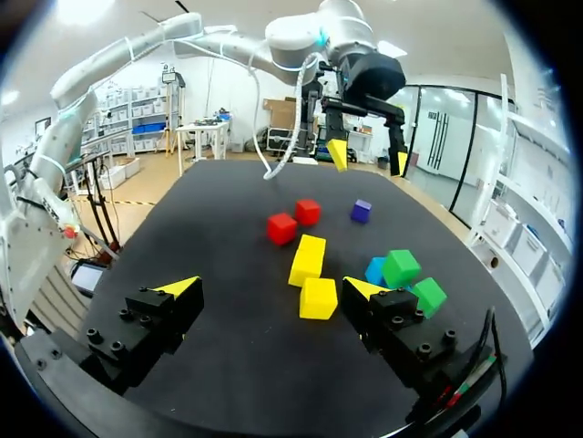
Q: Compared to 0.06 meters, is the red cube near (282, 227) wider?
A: no
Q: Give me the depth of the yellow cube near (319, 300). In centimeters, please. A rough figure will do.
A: approximately 15 centimeters
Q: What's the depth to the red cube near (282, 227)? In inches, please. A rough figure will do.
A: approximately 10 inches
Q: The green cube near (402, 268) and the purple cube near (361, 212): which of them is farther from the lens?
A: the purple cube
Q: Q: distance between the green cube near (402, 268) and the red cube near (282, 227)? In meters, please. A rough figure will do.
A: approximately 0.15 meters
